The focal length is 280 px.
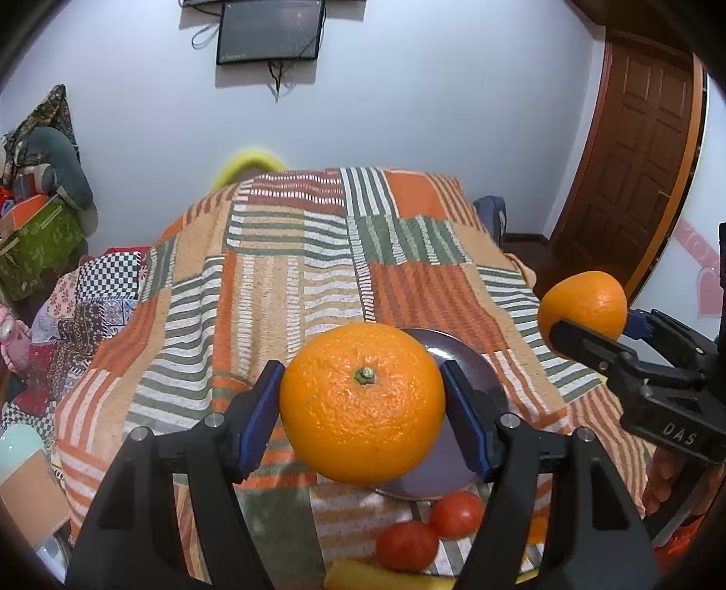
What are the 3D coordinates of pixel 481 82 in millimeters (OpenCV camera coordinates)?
(596, -1076, 1029)

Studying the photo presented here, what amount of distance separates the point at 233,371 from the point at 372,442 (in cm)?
21.6

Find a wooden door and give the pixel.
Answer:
(635, 172)

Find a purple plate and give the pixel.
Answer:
[477,386]

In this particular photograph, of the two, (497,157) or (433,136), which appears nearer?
(433,136)

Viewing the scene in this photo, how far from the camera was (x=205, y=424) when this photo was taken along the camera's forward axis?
0.066m

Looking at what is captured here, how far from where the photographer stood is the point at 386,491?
7.50 inches

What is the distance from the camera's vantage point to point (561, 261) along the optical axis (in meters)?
1.763

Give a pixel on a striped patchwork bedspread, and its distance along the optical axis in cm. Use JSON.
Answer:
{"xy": [282, 282], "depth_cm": 36.7}

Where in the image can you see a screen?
(269, 32)

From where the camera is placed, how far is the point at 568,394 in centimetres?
27.0

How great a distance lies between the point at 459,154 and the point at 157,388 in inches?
61.08

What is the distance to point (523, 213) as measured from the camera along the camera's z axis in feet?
5.668

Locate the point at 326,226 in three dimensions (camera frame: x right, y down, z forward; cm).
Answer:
(-6.3, -10.9, 44.7)

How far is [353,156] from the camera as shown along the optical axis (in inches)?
46.33

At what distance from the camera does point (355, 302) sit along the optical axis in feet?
1.198

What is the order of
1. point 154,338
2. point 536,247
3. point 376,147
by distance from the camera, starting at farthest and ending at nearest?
point 536,247 > point 376,147 > point 154,338

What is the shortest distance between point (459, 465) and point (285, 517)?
0.164m

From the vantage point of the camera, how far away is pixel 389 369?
9.1 cm

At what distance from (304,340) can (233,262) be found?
153 millimetres

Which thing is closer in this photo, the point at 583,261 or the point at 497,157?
the point at 497,157

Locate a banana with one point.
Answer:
(363,578)
